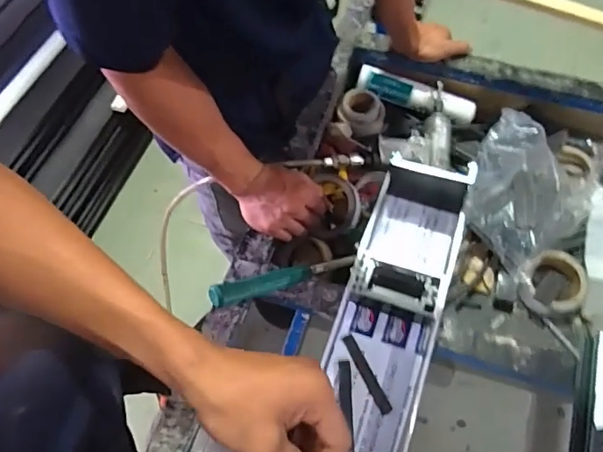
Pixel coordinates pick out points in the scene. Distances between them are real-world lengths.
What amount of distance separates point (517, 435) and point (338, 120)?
94.4 cm

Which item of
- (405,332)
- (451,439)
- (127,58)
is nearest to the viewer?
(127,58)

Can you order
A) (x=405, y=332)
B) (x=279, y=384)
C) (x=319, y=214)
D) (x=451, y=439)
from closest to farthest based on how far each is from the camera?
(x=279, y=384) < (x=405, y=332) < (x=319, y=214) < (x=451, y=439)

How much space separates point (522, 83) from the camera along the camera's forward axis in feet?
2.686

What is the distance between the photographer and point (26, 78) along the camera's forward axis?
167.8cm

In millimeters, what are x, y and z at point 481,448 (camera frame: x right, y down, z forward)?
(466, 574, 1259)

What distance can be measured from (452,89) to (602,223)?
334mm

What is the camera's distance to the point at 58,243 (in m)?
0.365

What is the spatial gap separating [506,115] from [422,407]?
87.3 cm

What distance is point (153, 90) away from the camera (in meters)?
0.541

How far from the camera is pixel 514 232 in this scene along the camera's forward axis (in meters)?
0.722

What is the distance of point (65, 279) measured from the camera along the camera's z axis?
359mm

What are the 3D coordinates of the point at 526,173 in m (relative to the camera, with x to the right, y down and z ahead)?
(0.349, -0.081, 0.753)

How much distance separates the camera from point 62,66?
1615 millimetres

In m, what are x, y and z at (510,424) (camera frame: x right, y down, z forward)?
(0.540, 0.512, 1.254)

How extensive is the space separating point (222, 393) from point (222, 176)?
1.284ft

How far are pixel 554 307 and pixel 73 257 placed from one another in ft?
2.102

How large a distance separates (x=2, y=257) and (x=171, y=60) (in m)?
0.282

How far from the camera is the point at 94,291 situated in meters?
0.360

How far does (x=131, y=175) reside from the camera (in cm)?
160.5

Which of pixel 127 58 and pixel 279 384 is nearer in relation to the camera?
pixel 279 384

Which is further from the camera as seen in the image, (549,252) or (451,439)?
(451,439)

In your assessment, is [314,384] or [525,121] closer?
[314,384]
